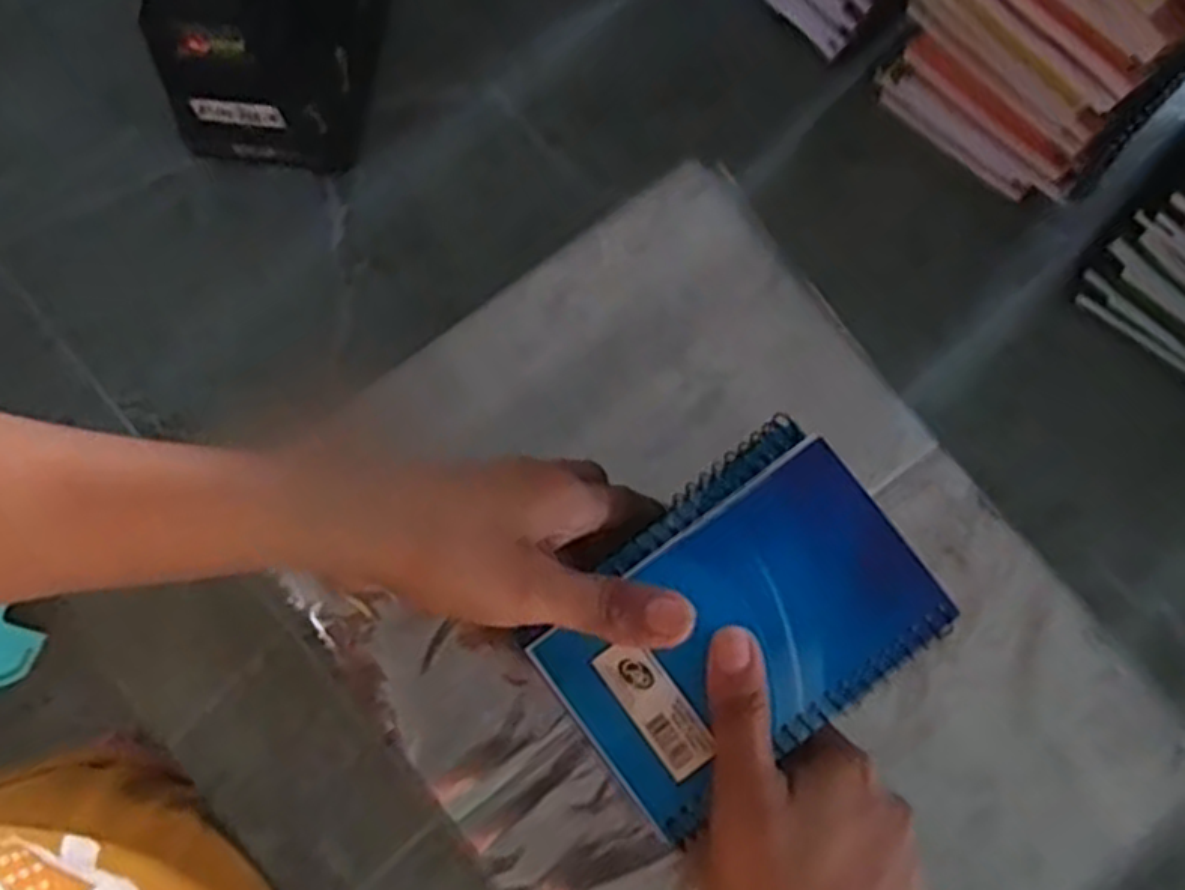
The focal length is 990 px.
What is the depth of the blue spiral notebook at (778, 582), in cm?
35.0
